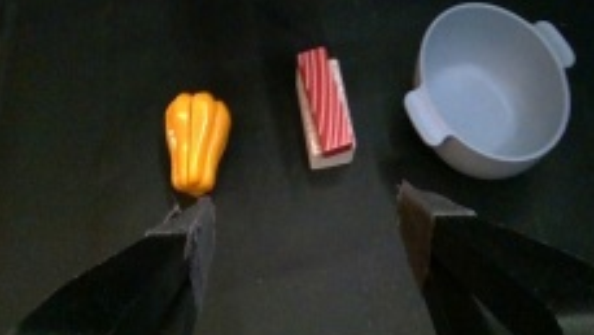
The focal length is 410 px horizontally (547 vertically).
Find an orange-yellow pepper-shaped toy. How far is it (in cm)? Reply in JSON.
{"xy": [193, 138], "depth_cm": 30.2}
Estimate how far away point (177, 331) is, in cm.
11.5
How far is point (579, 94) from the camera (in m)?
0.38
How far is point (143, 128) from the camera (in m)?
0.35
